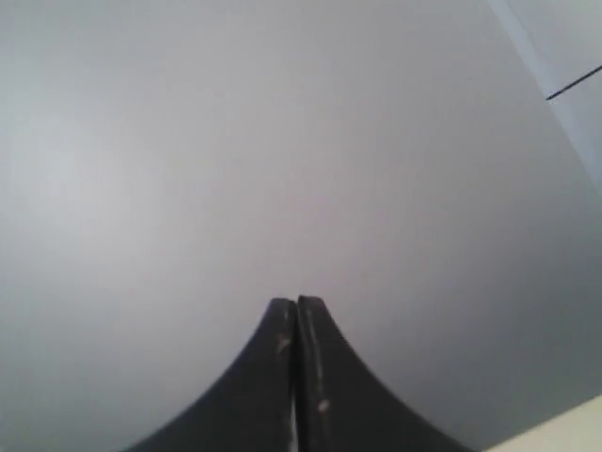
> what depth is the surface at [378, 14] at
roughly 58.4 centimeters
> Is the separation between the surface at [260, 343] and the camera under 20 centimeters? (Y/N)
Y
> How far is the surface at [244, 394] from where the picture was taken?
roughly 7.4 centimeters
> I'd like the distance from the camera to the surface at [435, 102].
roughly 60.0 centimeters
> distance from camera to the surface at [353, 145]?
roughly 58.6 centimeters
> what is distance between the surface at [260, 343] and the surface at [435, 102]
roughly 56.4 centimeters
